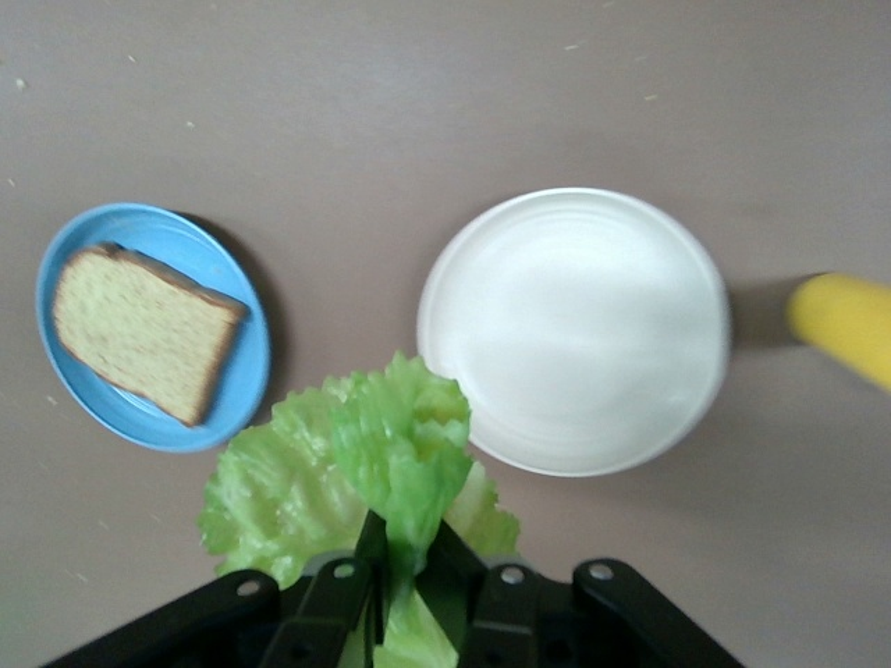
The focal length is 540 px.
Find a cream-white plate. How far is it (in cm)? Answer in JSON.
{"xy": [574, 312], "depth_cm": 37.4}
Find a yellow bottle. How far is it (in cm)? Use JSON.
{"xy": [837, 312], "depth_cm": 28.6}
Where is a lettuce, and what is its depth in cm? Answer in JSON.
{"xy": [376, 439], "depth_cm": 15.1}
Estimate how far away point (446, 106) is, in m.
0.360
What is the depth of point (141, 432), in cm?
45.2
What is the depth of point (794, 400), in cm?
36.8
